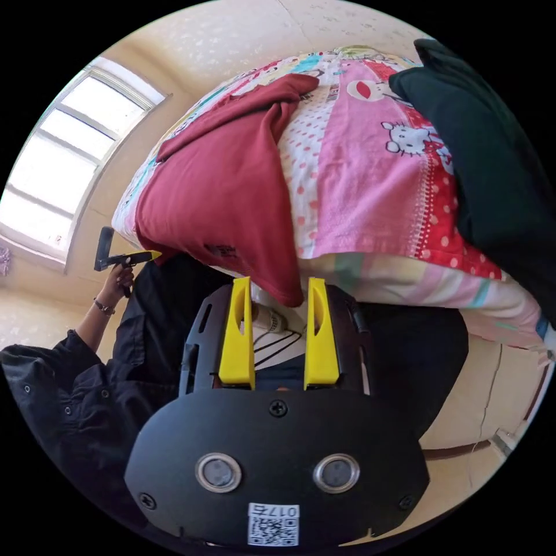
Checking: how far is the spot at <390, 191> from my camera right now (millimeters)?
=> 100 millimeters
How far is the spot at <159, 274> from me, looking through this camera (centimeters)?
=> 31.7 centimeters
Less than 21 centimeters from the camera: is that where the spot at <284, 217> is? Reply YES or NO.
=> YES
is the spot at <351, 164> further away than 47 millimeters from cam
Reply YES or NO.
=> YES
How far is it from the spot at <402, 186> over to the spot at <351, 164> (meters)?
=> 0.051 meters
